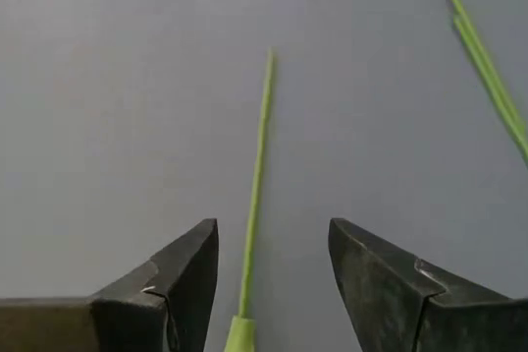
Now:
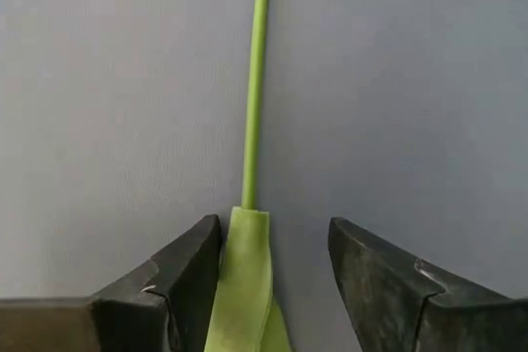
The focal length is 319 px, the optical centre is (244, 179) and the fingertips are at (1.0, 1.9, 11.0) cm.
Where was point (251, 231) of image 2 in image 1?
[241, 338]
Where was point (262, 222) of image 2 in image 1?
[250, 331]
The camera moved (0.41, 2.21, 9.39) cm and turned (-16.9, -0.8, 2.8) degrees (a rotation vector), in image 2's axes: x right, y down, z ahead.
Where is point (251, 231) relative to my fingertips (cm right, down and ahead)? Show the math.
Match in image 1: (241, 338)
Lens distortion: too large to triangulate
Depth by eye ≈ 10.2 cm
Right of the camera = (x − centre x) × depth / focal length = (251 − 244) × 10.2 / 319 = 0.2 cm
Down from the camera = (y − centre y) × depth / focal length = (231 − 179) × 10.2 / 319 = 1.7 cm
From the fingertips = (right, down, depth) − fingertips = (0.2, 1.7, 10.2) − (1.0, 1.9, 11.0) = (-0.8, -0.2, -0.8) cm
Between the fingers? yes
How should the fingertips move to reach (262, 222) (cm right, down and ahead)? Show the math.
Match in image 1: (250, 331)
Lens distortion: too large to triangulate
Depth by eye ≈ 10.3 cm
Right of the camera = (x − centre x) × depth / focal length = (262 − 244) × 10.3 / 319 = 0.6 cm
Down from the camera = (y − centre y) × depth / focal length = (222 − 179) × 10.3 / 319 = 1.4 cm
From the fingertips = (right, down, depth) − fingertips = (0.6, 1.4, 10.3) − (1.0, 1.9, 11.0) = (-0.4, -0.5, -0.7) cm
Between the fingers? yes
